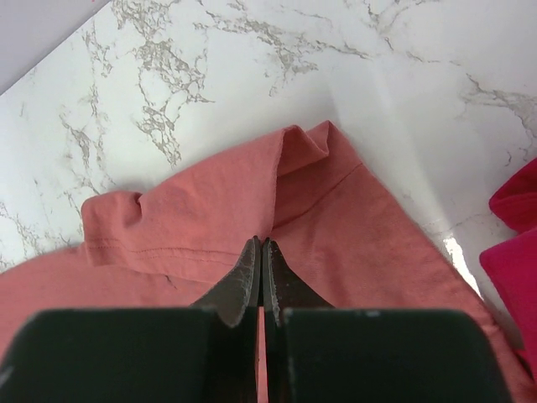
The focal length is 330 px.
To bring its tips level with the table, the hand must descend 6.0 cm.
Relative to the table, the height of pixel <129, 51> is 0.0 cm.
